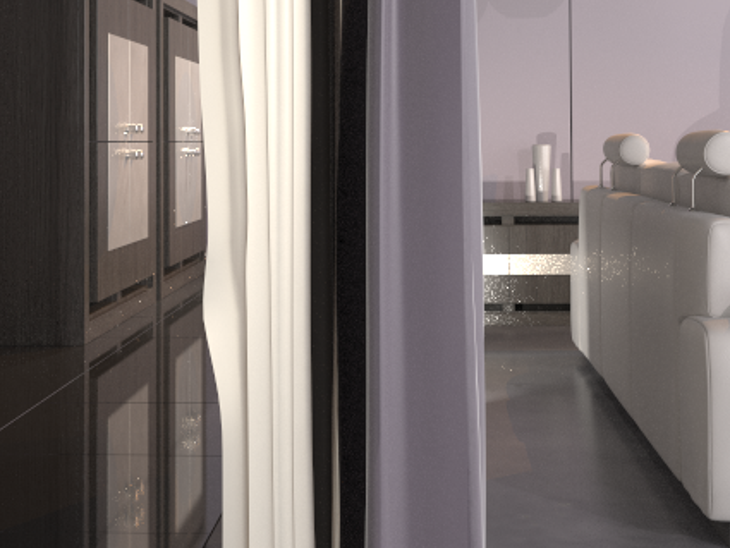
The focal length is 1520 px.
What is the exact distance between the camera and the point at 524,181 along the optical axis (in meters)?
7.32

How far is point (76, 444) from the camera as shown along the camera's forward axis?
2.76m

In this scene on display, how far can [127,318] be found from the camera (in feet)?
15.3

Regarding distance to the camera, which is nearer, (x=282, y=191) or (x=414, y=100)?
(x=282, y=191)

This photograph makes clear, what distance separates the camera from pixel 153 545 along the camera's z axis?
81.7 inches

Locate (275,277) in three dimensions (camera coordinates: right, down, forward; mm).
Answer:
(-80, 2, 1377)

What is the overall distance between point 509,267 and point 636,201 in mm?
2697

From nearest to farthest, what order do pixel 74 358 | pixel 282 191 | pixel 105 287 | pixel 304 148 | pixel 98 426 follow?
1. pixel 282 191
2. pixel 304 148
3. pixel 98 426
4. pixel 74 358
5. pixel 105 287

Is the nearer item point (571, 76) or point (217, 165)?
point (217, 165)

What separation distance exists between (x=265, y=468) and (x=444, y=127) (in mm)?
480

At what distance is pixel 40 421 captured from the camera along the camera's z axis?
117 inches

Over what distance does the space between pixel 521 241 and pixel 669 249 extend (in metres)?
3.39

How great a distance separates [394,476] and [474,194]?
352mm

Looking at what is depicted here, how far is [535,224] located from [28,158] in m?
3.39

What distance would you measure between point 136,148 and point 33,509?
250 centimetres

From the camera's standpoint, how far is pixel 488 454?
414cm

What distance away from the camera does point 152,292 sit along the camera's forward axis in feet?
16.6

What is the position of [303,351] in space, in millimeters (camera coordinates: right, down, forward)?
(-65, 79, 1604)

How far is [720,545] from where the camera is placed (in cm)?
323

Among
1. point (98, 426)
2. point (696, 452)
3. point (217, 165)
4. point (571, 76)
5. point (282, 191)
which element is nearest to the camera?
point (217, 165)

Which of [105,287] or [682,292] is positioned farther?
[105,287]

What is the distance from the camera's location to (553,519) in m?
3.45

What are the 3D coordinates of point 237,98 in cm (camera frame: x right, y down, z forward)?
(-10, -14, 118)
